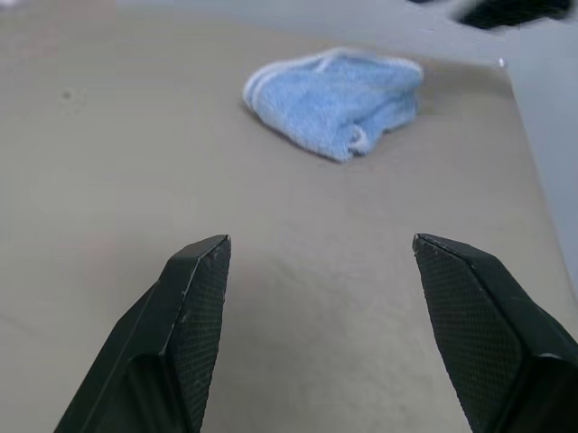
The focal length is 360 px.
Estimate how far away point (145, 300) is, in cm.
6.8
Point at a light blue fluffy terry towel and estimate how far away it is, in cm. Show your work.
Pixel: (334, 99)
Opposite edges: (245, 85), (413, 118)
Apparent span = √((413 - 245)² + (118 - 85)²) = 171 px
Actual span ≈ 15.7 cm
Depth = focal length × actual span / apparent span = 360 × 15.7 / 171 = 33.1 cm
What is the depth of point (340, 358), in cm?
16.8
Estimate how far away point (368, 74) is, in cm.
34.3
